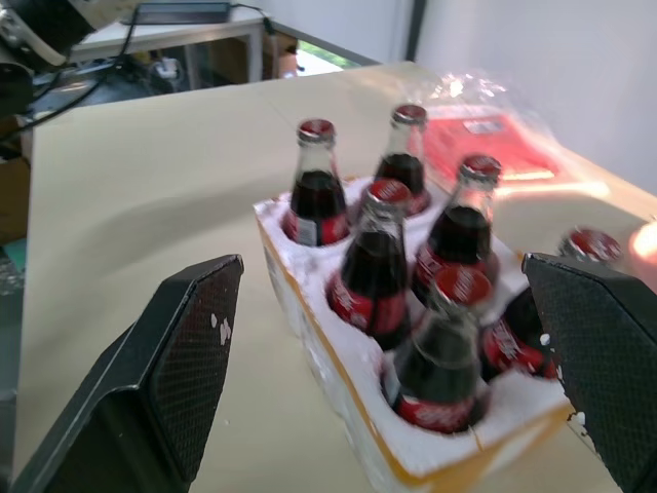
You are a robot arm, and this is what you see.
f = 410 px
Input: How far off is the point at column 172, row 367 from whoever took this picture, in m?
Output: Its depth is about 0.064 meters.
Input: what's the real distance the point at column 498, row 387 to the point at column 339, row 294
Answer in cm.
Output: Straight line: 11.1 centimeters.
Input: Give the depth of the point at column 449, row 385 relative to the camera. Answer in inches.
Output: Looks like 8.0 inches.
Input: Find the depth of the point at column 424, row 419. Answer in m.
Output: Approximately 0.213 meters.
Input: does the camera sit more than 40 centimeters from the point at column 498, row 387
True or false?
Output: false
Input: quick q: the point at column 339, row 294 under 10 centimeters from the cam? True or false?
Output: false
